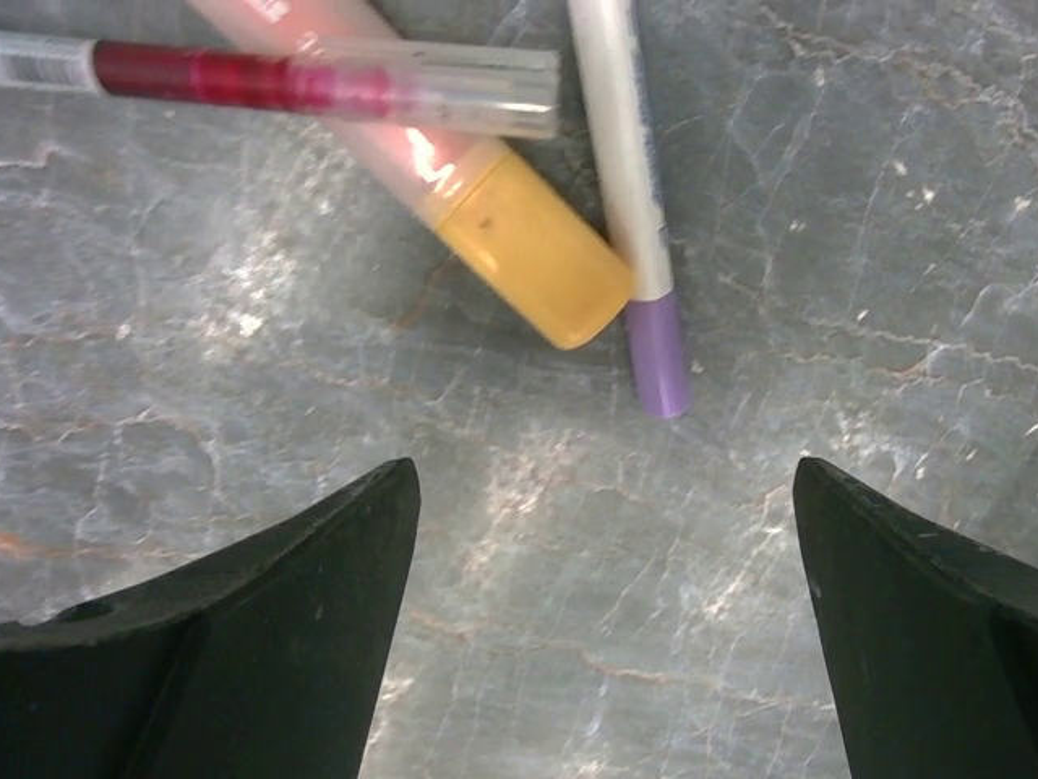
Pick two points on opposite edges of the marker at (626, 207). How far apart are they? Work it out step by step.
True size ≈ 1.2 cm
Edges: (606, 211), (660, 202)
Size in the image = √((660 - 606)² + (211 - 202)²) = 55 px
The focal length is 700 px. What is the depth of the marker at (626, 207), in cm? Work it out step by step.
Depth = focal length × true size / size in the image = 700 × 1.2 / 55 = 15.3 cm
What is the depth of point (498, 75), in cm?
12.2
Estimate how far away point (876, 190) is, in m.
0.171
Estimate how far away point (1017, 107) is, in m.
0.169
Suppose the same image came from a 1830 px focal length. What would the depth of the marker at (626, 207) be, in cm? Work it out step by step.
Depth = focal length × true size / size in the image = 1830 × 1.2 / 55 = 39.9 cm
